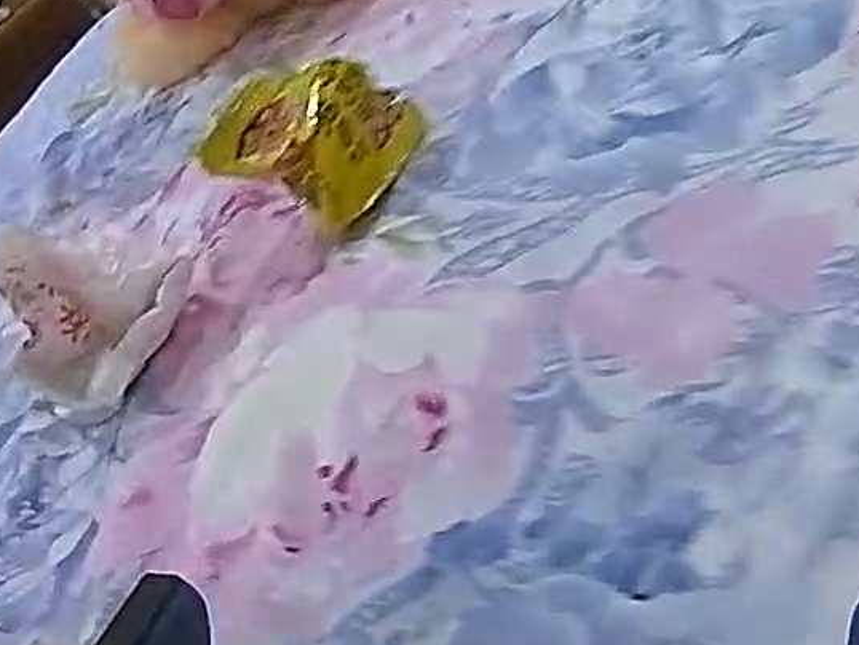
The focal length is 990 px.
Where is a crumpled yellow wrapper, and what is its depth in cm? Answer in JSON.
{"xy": [313, 138], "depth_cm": 32.5}
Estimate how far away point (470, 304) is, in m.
0.28
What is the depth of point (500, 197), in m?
0.31
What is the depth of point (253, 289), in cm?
34.5
